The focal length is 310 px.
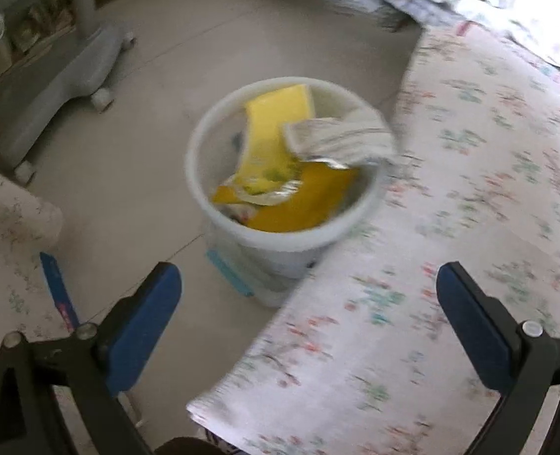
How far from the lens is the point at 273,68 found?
0.72 meters

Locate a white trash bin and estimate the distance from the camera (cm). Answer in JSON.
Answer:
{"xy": [198, 146], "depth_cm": 27.1}

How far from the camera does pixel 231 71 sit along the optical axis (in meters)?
0.72

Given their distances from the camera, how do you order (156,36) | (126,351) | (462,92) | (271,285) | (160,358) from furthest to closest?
(156,36) > (160,358) > (271,285) > (462,92) > (126,351)

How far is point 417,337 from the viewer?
0.19 meters

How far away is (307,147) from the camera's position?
0.25m

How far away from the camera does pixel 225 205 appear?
0.865ft

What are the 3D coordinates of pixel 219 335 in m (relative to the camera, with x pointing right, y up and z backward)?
(-0.104, -0.187, -0.495)

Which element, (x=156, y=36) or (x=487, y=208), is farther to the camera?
(x=156, y=36)

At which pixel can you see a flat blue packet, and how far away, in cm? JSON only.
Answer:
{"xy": [57, 290], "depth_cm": 48.6}

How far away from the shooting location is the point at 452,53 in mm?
292

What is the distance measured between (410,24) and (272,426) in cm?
112.8

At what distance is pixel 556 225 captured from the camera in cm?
20.8

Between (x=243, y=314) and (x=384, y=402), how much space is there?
0.36 meters

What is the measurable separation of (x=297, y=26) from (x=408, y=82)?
68.4 centimetres

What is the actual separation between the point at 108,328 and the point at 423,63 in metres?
0.39

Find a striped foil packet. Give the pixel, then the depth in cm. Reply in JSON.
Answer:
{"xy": [345, 137], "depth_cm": 23.7}

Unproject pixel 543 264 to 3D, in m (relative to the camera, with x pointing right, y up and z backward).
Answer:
(0.232, -0.045, -0.197)

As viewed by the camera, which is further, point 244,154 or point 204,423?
point 244,154

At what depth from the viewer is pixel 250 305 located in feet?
1.68
